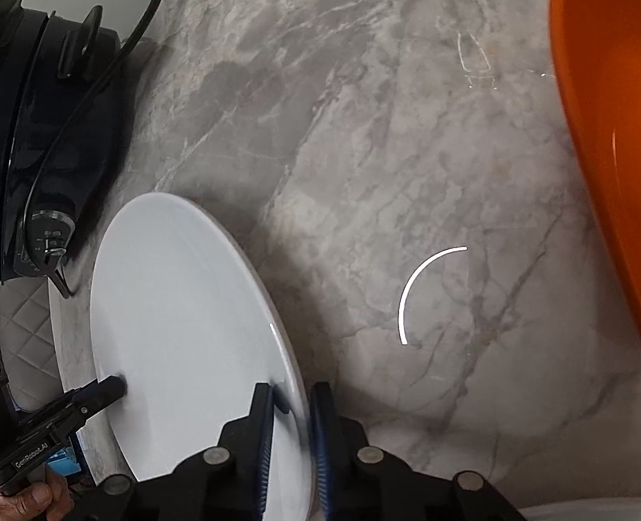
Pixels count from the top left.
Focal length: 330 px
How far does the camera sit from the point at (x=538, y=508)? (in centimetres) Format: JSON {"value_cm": 8.1}
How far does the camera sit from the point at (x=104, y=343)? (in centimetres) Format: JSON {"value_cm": 23.5}
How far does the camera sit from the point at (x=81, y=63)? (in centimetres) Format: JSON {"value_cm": 18.8}
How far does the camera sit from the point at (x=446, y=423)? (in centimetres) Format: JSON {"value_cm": 11.5}
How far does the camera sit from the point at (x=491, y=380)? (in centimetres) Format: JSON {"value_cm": 10.6}
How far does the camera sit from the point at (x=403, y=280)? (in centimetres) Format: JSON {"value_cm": 12.7}
